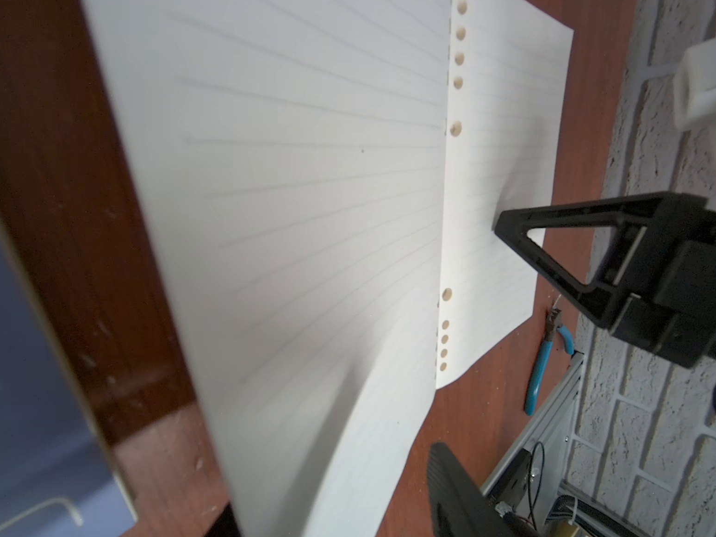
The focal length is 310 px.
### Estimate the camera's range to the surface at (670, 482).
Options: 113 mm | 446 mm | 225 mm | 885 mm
446 mm

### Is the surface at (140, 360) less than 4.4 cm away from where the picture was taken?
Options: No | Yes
No

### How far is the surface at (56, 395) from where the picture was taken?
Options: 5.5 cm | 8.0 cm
8.0 cm

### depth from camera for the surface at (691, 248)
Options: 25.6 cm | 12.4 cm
12.4 cm

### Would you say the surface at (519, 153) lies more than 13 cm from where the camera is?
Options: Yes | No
Yes

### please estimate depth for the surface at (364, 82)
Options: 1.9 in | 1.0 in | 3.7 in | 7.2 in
3.7 in

